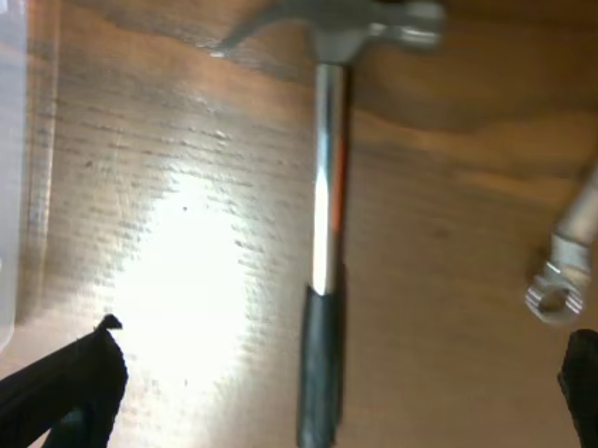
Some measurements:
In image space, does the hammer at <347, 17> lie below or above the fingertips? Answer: Above
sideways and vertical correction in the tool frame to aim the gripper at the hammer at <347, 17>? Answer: 0.2 cm to the right, 6.3 cm up
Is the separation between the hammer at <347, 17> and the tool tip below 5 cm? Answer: No
